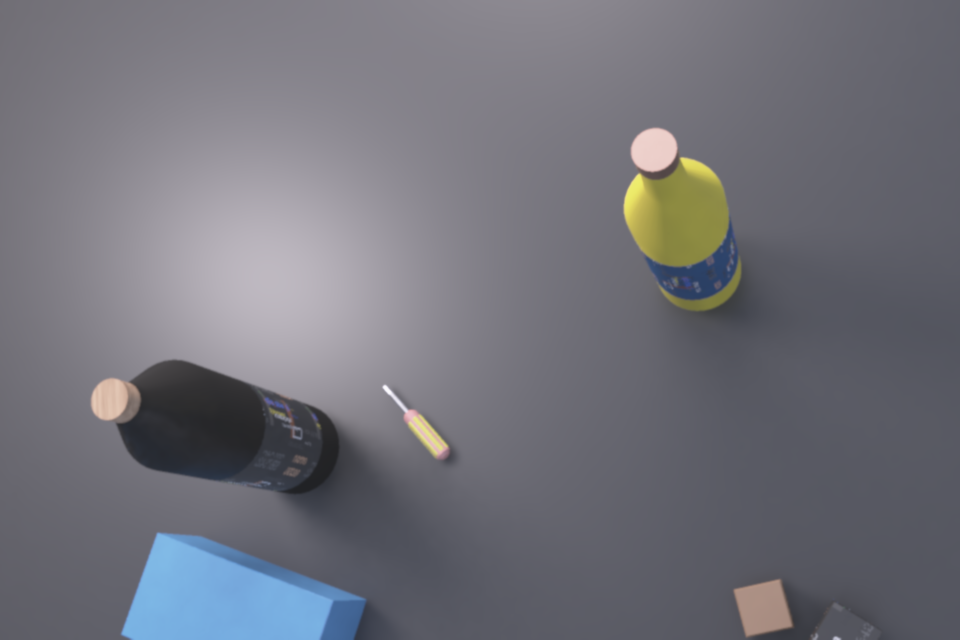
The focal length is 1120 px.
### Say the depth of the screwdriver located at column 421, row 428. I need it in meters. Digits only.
1.041

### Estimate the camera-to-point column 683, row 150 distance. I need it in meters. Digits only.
1.046

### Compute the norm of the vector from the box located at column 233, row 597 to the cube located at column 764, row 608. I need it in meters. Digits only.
0.457

